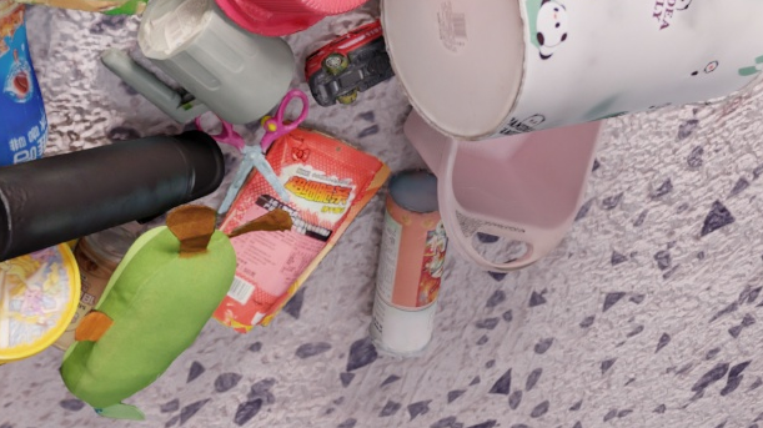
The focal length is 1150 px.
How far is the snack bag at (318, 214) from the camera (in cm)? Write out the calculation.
Edge pixels: (351, 145), (213, 317)
Actual span parallel to the image plane ~ 21.0 cm
Span in pixels = sqrt((351 - 213)**2 + (317 - 145)**2) = 221 px
Distance from the camera = focal length * actual span / span in pixels = 1150 * 21.0 / 221 = 109.3 cm
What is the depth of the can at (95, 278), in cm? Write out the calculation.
Edge pixels: (135, 222), (55, 346)
Actual span parallel to the image plane ~ 13.2 cm
Span in pixels = sqrt((135 - 55)**2 + (346 - 222)**2) = 148 px
Distance from the camera = focal length * actual span / span in pixels = 1150 * 13.2 / 148 = 102.6 cm
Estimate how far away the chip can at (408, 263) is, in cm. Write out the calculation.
Edge pixels: (423, 169), (398, 356)
Actual span parallel to the image plane ~ 19.8 cm
Span in pixels = sqrt((423 - 398)**2 + (356 - 169)**2) = 189 px
Distance from the camera = focal length * actual span / span in pixels = 1150 * 19.8 / 189 = 120.5 cm
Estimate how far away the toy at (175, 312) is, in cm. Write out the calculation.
Edge pixels: (281, 209), (116, 419)
Actual span parallel to the image plane ~ 22.6 cm
Span in pixels = sqrt((281 - 116)**2 + (419 - 209)**2) = 267 px
Distance from the camera = focal length * actual span / span in pixels = 1150 * 22.6 / 267 = 97.3 cm
